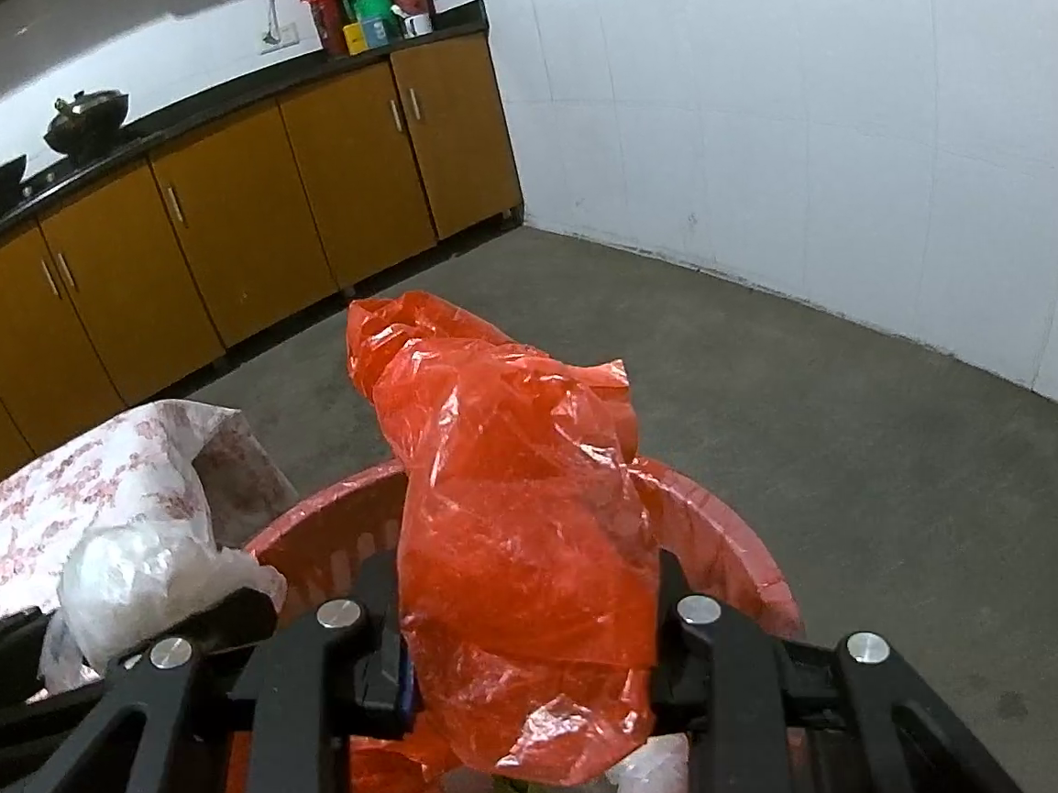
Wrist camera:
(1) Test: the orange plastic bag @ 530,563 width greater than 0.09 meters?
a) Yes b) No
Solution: b
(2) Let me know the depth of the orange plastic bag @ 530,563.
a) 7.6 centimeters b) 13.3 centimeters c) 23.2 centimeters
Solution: a
